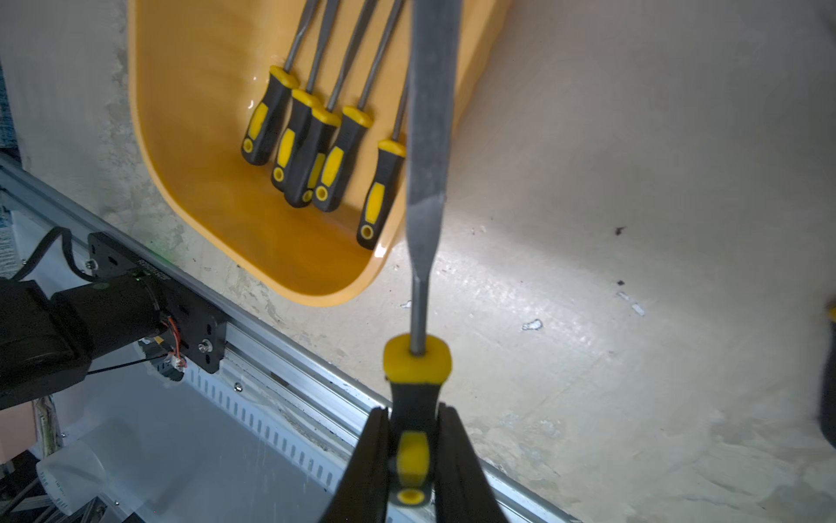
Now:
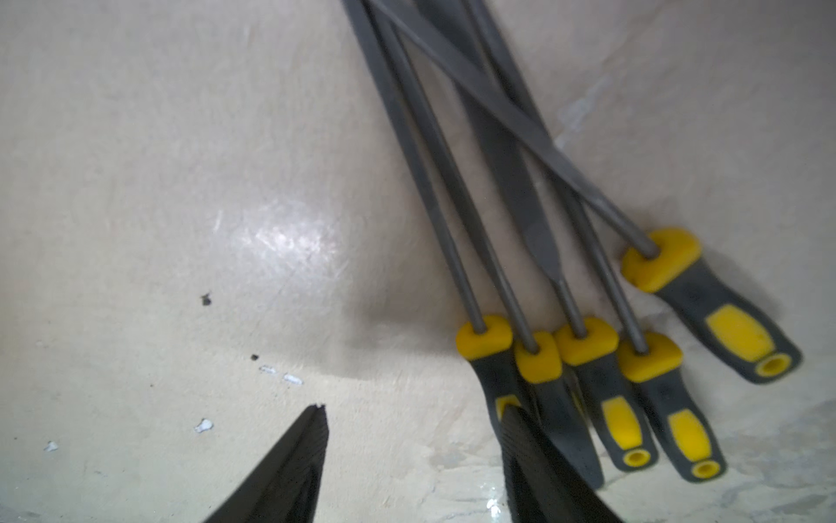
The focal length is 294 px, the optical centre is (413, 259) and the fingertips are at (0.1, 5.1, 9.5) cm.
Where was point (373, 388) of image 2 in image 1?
[704, 339]
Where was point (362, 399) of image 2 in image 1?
[687, 345]
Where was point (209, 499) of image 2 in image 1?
[480, 390]
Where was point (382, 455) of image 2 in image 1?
[667, 405]
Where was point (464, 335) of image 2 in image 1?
out of view
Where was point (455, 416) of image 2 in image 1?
[769, 390]
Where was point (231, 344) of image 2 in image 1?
[610, 268]
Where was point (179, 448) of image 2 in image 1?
[497, 337]
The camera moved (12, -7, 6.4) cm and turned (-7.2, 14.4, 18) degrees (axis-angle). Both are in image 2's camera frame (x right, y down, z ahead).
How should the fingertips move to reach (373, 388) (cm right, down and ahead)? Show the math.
In image 1: (704, 339)
Lens distortion: small
Without the rotation = (704, 339) rotated by (7.2, -14.4, -18) degrees = (587, 225)
Shift in x = 587 − 373 = 214 px
Pixels from centre = 587 − 413 = 174 px
Depth = (focal length × move right − pixels from centre × move ahead) / shift = (294 × 12 − 174 × 6.4) / 214 = (3528 − 1113.6) / 214 = 2414.4 / 214 = 11.3 cm
Right of the camera ≈ -1.5 cm
Down from the camera ≈ 4.6 cm
Offset = (right, down, depth) − fingertips = (-1.5, 4.6, 11.3) − (0.1, 5.1, 9.5) = (-1.6, -0.5, 1.8) cm
Would the fingertips close on that exact spot? no
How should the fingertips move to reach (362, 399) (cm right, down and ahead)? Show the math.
In image 1: (687, 345)
Lens distortion: small
Without the rotation = (687, 345) rotated by (7.2, -14.4, -18) degrees = (577, 233)
Shift in x = 577 − 362 = 215 px
Pixels from centre = 577 − 413 = 164 px
Depth = (focal length × move right − pixels from centre × move ahead) / shift = (294 × 12 − 164 × 6.4) / 215 = (3528 − 1049.6) / 215 = 2478.4 / 215 = 11.5 cm
Right of the camera ≈ -2.0 cm
Down from the camera ≈ 5.1 cm
Offset = (right, down, depth) − fingertips = (-2.0, 5.1, 11.5) − (0.1, 5.1, 9.5) = (-2.1, 0.0, 2.0) cm
Would the fingertips close on that exact spot? no
